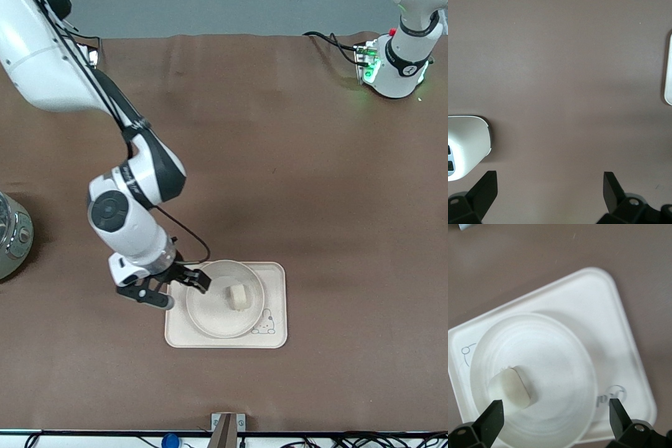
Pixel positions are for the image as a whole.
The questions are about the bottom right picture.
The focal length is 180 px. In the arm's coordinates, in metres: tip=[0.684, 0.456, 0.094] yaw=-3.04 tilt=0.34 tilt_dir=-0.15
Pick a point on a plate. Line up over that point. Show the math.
Plate: at (553, 360)
Going straight down, the gripper lands at: (581, 378)
Error right in the picture ≈ -0.040 m
Error up in the picture ≈ 0.023 m
Picture right, in the arm's axes = (cos(yaw), sin(yaw)) = (cos(-3.04), sin(-3.04)) = (-0.995, -0.101)
Picture up, in the arm's axes = (-sin(yaw), cos(yaw)) = (0.101, -0.995)
Move = error right × picture right + error up × picture up = -0.040 × (-0.995, -0.101) + 0.023 × (0.101, -0.995) = (0.042, -0.019) m
Goal = tip + move = (0.684, 0.456) + (0.042, -0.019) = (0.726, 0.437) m
Length of the move = √(0.042² + (-0.019)²) = 0.046 m
Lined up already (within 0.02 m)? 0.046 ≥ 0.02, so no
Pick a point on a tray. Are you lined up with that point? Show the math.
Tray: at (614, 312)
Going straight down, the gripper lands at: (581, 378)
Error right in the picture ≈ 0.044 m
Error up in the picture ≈ 0.087 m
Picture right, in the arm's axes = (cos(yaw), sin(yaw)) = (cos(-3.04), sin(-3.04)) = (-0.995, -0.101)
Picture up, in the arm's axes = (-sin(yaw), cos(yaw)) = (0.101, -0.995)
Move = error right × picture right + error up × picture up = 0.044 × (-0.995, -0.101) + 0.087 × (0.101, -0.995) = (-0.035, -0.091) m
Goal = tip + move = (0.684, 0.456) + (-0.035, -0.091) = (0.649, 0.365) m
Length of the move = √((-0.035)² + (-0.091)²) = 0.097 m
Lined up (within 0.02 m)? 0.097 ≥ 0.02, so no
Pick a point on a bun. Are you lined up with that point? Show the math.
Bun: at (512, 386)
Going straight down, the gripper lands at: (581, 378)
Error right in the picture ≈ -0.095 m
Error up in the picture ≈ -0.014 m
Picture right, in the arm's axes = (cos(yaw), sin(yaw)) = (cos(-3.04), sin(-3.04)) = (-0.995, -0.101)
Picture up, in the arm's axes = (-sin(yaw), cos(yaw)) = (0.101, -0.995)
Move = error right × picture right + error up × picture up = -0.095 × (-0.995, -0.101) + (-0.014) × (0.101, -0.995) = (0.093, 0.024) m
Goal = tip + move = (0.684, 0.456) + (0.093, 0.024) = (0.777, 0.480) m
Length of the move = √(0.093² + 0.024²) = 0.096 m
Lined up (within 0.02 m)? 0.096 ≥ 0.02, so no
